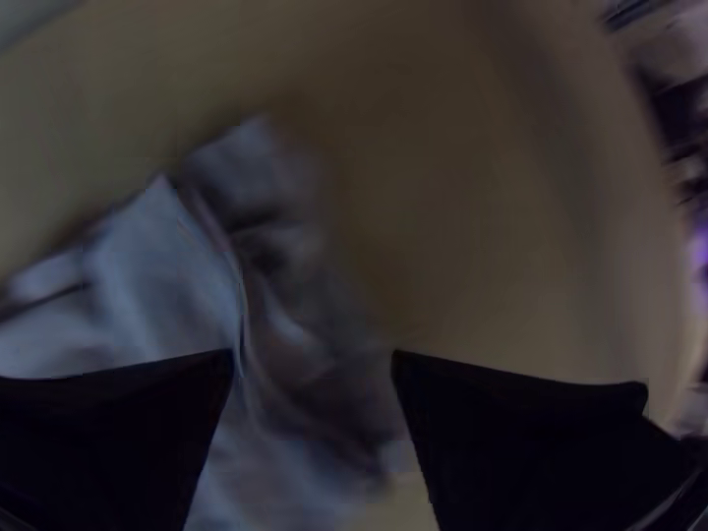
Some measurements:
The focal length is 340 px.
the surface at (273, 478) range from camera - 0.200 meters
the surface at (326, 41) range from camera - 0.225 meters
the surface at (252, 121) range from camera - 0.206 meters
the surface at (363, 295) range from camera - 0.220 meters
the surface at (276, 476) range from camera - 0.200 meters
